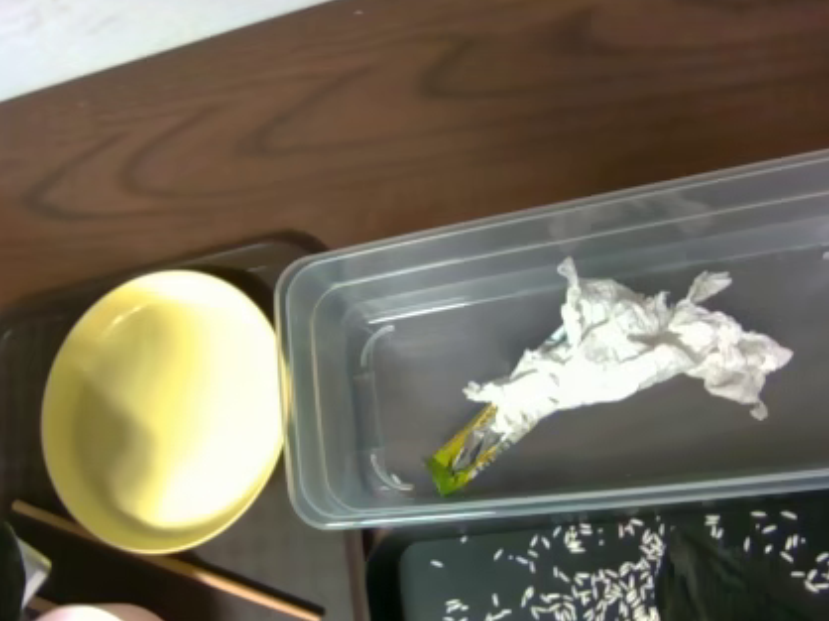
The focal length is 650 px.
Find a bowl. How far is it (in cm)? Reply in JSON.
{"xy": [163, 415], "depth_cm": 44.1}
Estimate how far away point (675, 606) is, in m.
0.094
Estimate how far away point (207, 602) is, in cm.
40.4
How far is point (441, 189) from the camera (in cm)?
41.8
